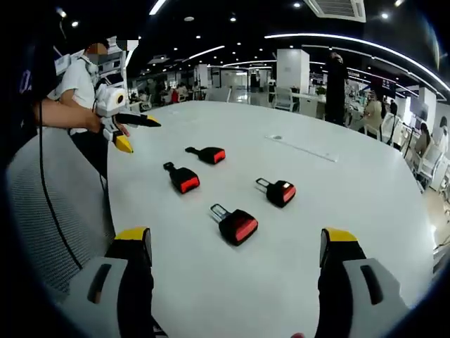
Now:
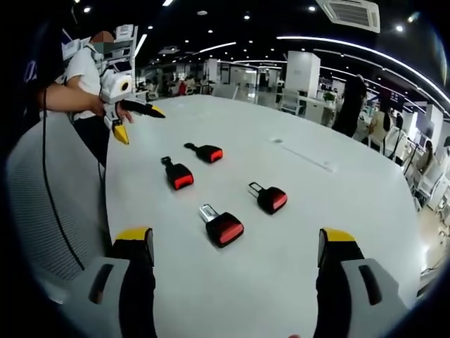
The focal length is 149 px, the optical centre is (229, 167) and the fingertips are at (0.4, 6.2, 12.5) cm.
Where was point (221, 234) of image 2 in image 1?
[236, 232]
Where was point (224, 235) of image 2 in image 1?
[239, 233]
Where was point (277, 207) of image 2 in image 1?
[287, 199]
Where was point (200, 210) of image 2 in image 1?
[210, 210]
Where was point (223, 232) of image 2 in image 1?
[237, 229]
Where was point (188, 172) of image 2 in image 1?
[194, 175]
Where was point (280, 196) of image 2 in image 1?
[289, 188]
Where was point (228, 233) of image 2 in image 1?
[242, 230]
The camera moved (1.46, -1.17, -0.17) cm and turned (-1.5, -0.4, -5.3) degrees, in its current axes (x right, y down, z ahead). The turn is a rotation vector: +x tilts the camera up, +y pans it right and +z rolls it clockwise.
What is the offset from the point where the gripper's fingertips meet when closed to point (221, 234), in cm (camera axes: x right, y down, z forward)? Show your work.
Match in image 1: (236, 232)
Lens distortion: small
Without the rotation = (236, 232) rotated by (1.5, 0.4, 5.3) degrees = (231, 228)
Shift in x = 231 − 221 = 10 px
Pixels from centre = 231 − 229 = 2 px
Depth = (focal length × move right − pixels from centre × move ahead) ÷ shift = (149 × 1.46 − 2 × (-0.17)) ÷ 10 = (217.54 − (-0.34)) ÷ 10 = 217.88 ÷ 10 = 21.8 cm
Right of the camera ≈ -1.2 cm
Down from the camera ≈ 10.5 cm
Offset = (right, down, depth) − fingertips = (-1.2, 10.5, 21.8) − (0.4, 6.2, 12.5) = (-1.6, 4.3, 9.3) cm
Would closing now pinch that exact spot? no
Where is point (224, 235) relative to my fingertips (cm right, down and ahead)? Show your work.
Match in image 1: (239, 233)
Lens distortion: small
Without the rotation = (239, 233) rotated by (1.5, 0.4, 5.3) degrees = (234, 229)
Shift in x = 234 − 224 = 10 px
Pixels from centre = 234 − 229 = 5 px
Depth = (focal length × move right − pixels from centre × move ahead) ÷ shift = (149 × 1.46 − 5 × (-0.17)) ÷ 10 = (217.54 − (-0.85)) ÷ 10 = 218.39 ÷ 10 = 21.8 cm
Right of the camera ≈ -0.8 cm
Down from the camera ≈ 10.7 cm
Offset = (right, down, depth) − fingertips = (-0.8, 10.7, 21.8) − (0.4, 6.2, 12.5) = (-1.2, 4.5, 9.3) cm
Would closing now pinch that exact spot? no
